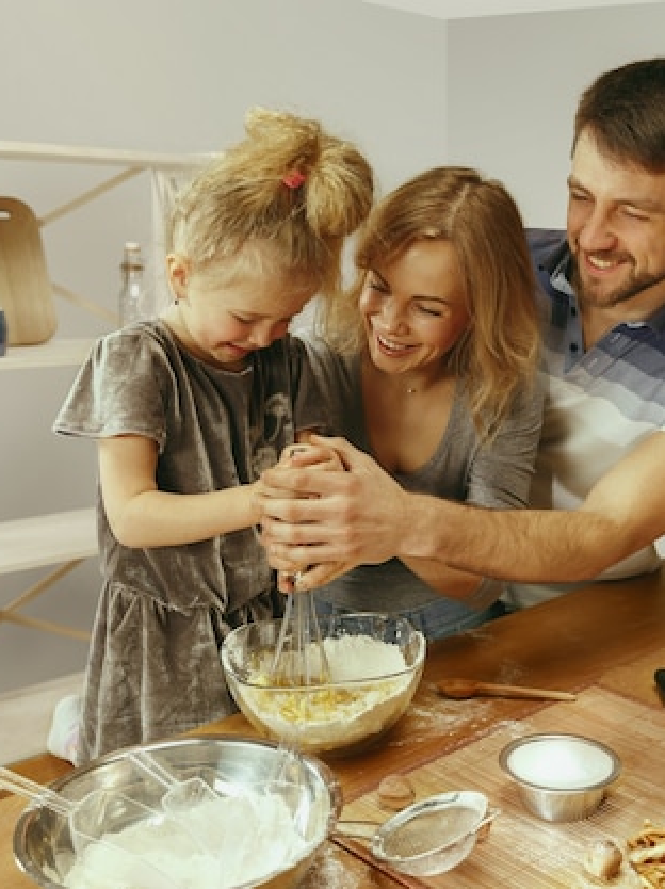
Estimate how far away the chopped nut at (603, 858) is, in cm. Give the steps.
Opposite edges: (604, 840), (604, 882)
Physical size ≈ 3.6 cm
Size in pixels = 882 − 840 = 42 px
Focal length ≈ 1070 px
Distance from the camera = focal length × physical size ÷ size in pixels = 1070 × 3.6 ÷ 42 = 91.7 cm
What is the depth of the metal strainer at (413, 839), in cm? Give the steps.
Opposite edges: (343, 835), (485, 795)
Physical size ≈ 13.1 cm
Size in pixels = √((485 − 343)² + (835 − 795)²) = 148 px
Distance from the camera = focal length × physical size ÷ size in pixels = 1070 × 13.1 ÷ 148 = 94.7 cm
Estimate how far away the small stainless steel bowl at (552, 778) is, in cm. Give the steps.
Opposite edges: (498, 765), (620, 765)
Physical size ≈ 12.0 cm
Size in pixels = 620 − 498 = 122 px
Distance from the camera = focal length × physical size ÷ size in pixels = 1070 × 12.0 ÷ 122 = 105.2 cm
